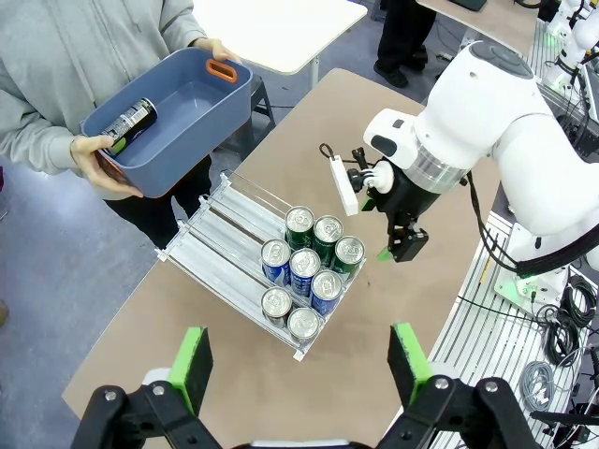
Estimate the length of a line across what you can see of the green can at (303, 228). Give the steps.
Actual size: about 4.7 cm
Edge pixels: (285, 228), (313, 228)
Apparent size = 313 - 285 = 28 px
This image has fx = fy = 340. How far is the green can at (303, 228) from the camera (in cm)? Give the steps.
Distance = focal length * actual size / apparent size = 340 * 4.7 / 28 = 57.1 cm
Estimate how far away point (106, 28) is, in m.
0.467
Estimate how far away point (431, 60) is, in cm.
248.1
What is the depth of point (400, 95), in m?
0.937
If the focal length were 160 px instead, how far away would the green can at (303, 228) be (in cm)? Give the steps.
Distance = focal length * actual size / apparent size = 160 * 4.7 / 28 = 26.9 cm
